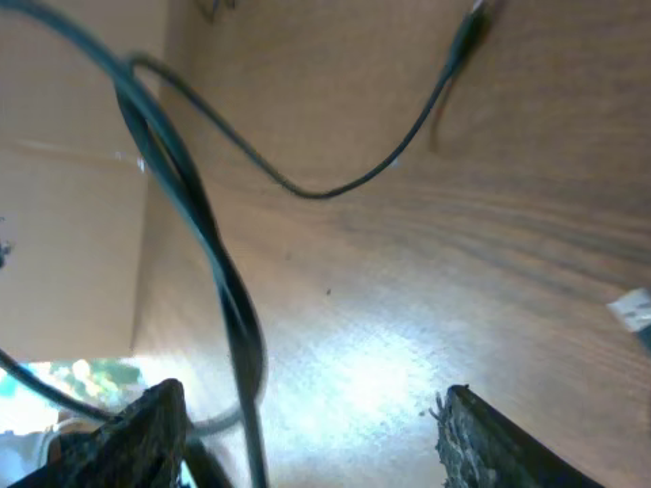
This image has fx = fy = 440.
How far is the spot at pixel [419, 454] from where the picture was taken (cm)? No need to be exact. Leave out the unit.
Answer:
26
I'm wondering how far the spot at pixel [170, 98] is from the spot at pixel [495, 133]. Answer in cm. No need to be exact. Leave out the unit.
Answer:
68
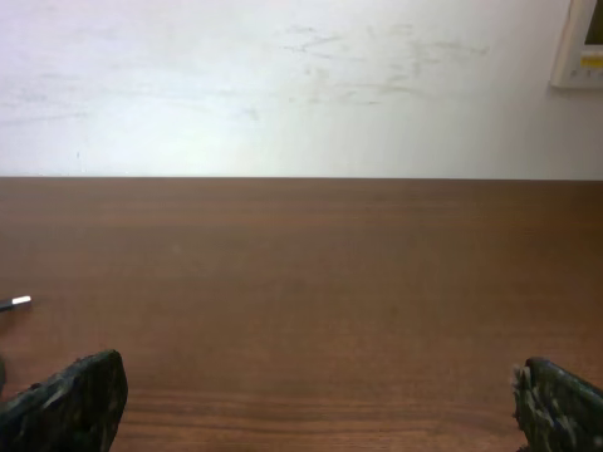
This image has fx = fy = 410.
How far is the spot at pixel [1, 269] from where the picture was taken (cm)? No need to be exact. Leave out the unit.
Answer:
43
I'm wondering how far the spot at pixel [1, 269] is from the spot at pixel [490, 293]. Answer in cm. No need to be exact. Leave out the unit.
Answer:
48
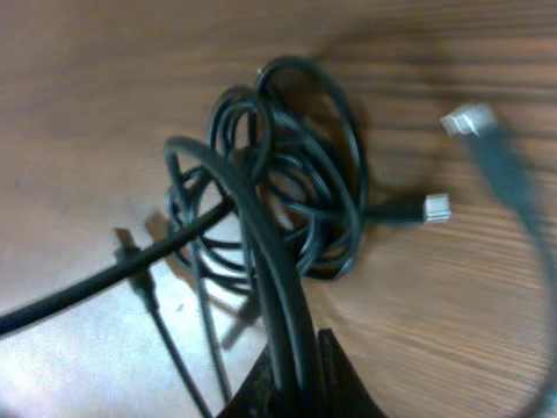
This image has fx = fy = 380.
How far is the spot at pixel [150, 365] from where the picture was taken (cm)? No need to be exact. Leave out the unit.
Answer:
24
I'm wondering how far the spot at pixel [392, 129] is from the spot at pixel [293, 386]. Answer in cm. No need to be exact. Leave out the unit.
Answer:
9
